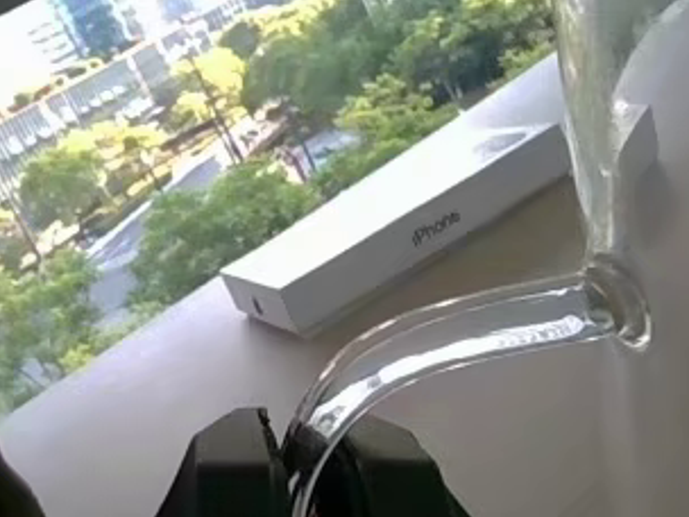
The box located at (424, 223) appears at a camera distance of 452 mm.
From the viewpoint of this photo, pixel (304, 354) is 419 mm away.
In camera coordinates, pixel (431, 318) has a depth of 99 mm.
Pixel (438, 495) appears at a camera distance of 76 mm.
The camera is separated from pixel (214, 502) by 73 mm.
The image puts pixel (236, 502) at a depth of 73 mm.
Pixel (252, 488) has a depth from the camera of 75 mm.
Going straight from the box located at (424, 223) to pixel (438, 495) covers 379 mm.
